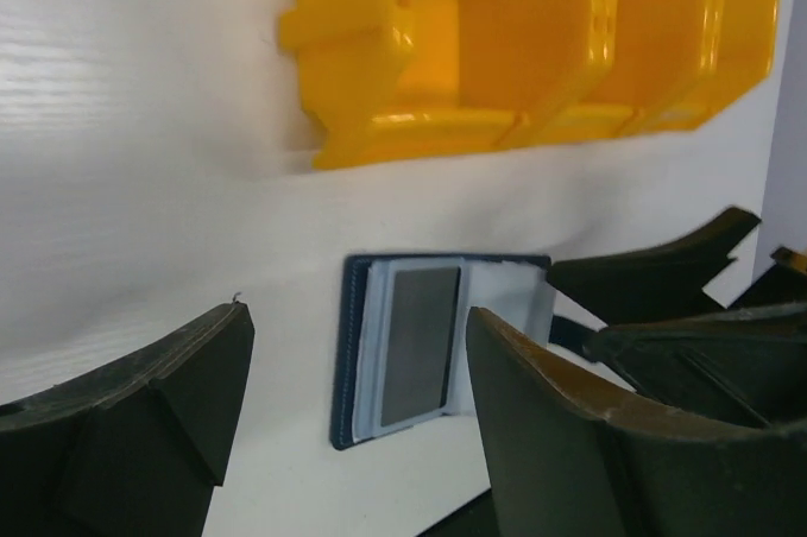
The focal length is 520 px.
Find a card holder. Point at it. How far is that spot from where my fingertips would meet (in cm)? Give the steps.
Where the fingertips would meet: pixel (356, 315), depth ≈ 14.9 cm
Card holder: pixel (409, 294), depth ≈ 27.5 cm
Forward = object depth − fingertip depth = 27.5 − 14.9 = 12.6 cm
Right of the fingertips ≈ 2.4 cm
Down from the fingertips ≈ 0.3 cm
Total distance = √(forward² + right² + down²) = √(12.6² + 2.4² + 0.3²) = 12.8 cm
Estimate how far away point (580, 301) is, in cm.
30.8
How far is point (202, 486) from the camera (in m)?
0.109
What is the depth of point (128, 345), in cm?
19.8
